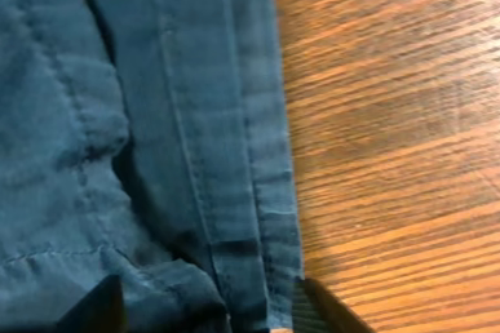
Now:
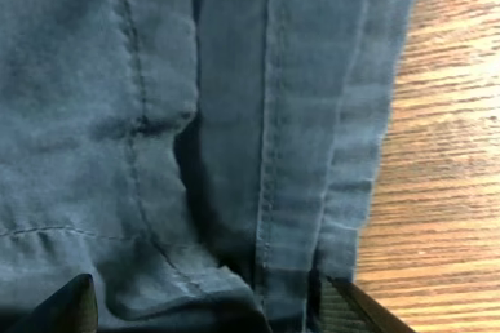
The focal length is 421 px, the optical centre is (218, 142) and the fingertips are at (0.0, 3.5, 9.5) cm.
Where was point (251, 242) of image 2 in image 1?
[201, 238]
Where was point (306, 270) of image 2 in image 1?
[258, 256]
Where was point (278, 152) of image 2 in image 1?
[200, 159]
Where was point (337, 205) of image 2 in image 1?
[268, 196]
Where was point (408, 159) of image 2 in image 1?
[321, 147]
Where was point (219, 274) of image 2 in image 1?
[176, 266]
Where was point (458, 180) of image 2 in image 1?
[367, 158]
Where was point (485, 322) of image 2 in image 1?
[432, 279]
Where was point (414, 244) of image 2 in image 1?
[349, 219]
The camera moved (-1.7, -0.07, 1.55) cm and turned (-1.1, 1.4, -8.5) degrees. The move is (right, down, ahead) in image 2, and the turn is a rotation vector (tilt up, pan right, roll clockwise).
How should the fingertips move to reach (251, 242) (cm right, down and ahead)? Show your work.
Match in image 1: (201, 238)
Lens distortion: small
Corrected for the turn = (201, 238) rotated by (1.1, -1.4, 8.5) degrees = (177, 225)
Shift in x = 177 - 251 = -74 px
Pixels from centre = 177 - 218 = -41 px
Depth = (focal length · move right - pixels from centre · move ahead) / shift = (421 · (-1.7) - (-41) · 1.55) / (-74) = (-715.7 - (-63.55)) / (-74) = -652.15 / (-74) = 8.8 cm
Right of the camera = (x - centre x) · depth / focal length = (251 - 218) · 8.8 / 421 = 0.7 cm
Down from the camera = (y - centre y) · depth / focal length = (242 - 142) · 8.8 / 421 = 2.1 cm
From the fingertips = (right, down, depth) - fingertips = (0.7, 2.1, 8.8) - (0.0, 3.5, 9.5) = (0.7, -1.4, -0.7) cm
Is that point where the fingertips would close? maybe
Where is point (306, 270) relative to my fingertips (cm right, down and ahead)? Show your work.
Match in image 1: (258, 256)
Lens distortion: small
Corrected for the turn = (258, 256) rotated by (1.1, -1.4, 8.5) degrees = (231, 251)
Shift in x = 231 - 306 = -75 px
Pixels from centre = 231 - 218 = 13 px
Depth = (focal length · move right - pixels from centre · move ahead) / shift = (421 · (-1.7) - 13 · 1.55) / (-75) = (-715.7 - 20.15) / (-75) = -735.85 / (-75) = 9.8 cm
Right of the camera = (x - centre x) · depth / focal length = (306 - 218) · 9.8 / 421 = 2.0 cm
Down from the camera = (y - centre y) · depth / focal length = (270 - 142) · 9.8 / 421 = 3.0 cm
From the fingertips = (right, down, depth) - fingertips = (2.0, 3.0, 9.8) - (0.0, 3.5, 9.5) = (2.0, -0.5, 0.3) cm
Is that point where the fingertips would close? maybe
